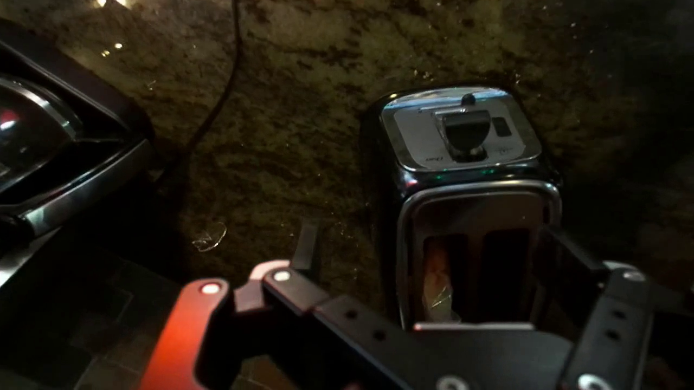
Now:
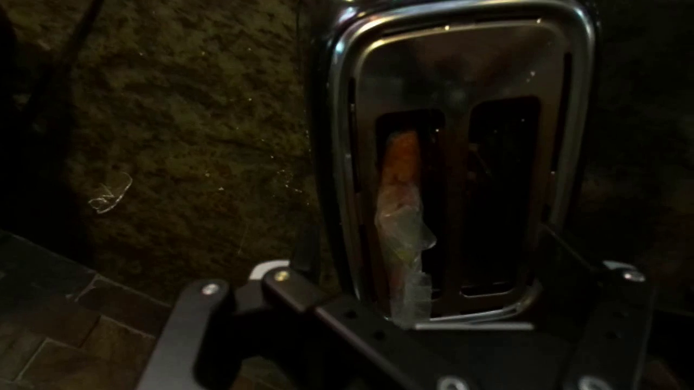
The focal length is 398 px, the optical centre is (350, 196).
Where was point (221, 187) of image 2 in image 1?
[292, 233]
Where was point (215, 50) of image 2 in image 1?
[296, 142]
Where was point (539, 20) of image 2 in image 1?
[527, 192]
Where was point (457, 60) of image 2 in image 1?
[476, 210]
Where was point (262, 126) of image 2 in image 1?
[326, 192]
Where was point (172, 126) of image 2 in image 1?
[259, 192]
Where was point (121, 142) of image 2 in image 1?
[220, 202]
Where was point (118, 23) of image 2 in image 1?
[228, 125]
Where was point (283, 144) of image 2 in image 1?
[341, 204]
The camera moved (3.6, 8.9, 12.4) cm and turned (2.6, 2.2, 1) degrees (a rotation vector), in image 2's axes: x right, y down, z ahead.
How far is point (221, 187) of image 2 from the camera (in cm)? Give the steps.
Match in image 1: (292, 233)
Lens distortion: small
Without the rotation = (292, 233) rotated by (-2.6, -2.2, -1) degrees = (277, 253)
Parallax in y = 253 - 187 = 66 px
Pixels from centre = 253 - 196 = 57 px
Depth = (focal length * move down - pixels from centre * move ahead) / parallax = (398 * 8.9 - 57 * 12.4) / 66 = (3542.2 - 706.8) / 66 = 2835.4 / 66 = 43.0 cm
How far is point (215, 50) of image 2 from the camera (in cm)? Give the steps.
Match in image 1: (296, 142)
Lens distortion: small
Without the rotation = (296, 142) rotated by (-2.6, -2.2, -1) degrees = (280, 161)
Parallax in y = 161 - 50 = 111 px
Pixels from centre = 161 - 196 = -35 px
Depth = (focal length * move down - pixels from centre * move ahead) / parallax = (398 * 8.9 - (-35) * 12.4) / 111 = (3542.2 - (-434)) / 111 = 3976.2 / 111 = 35.8 cm
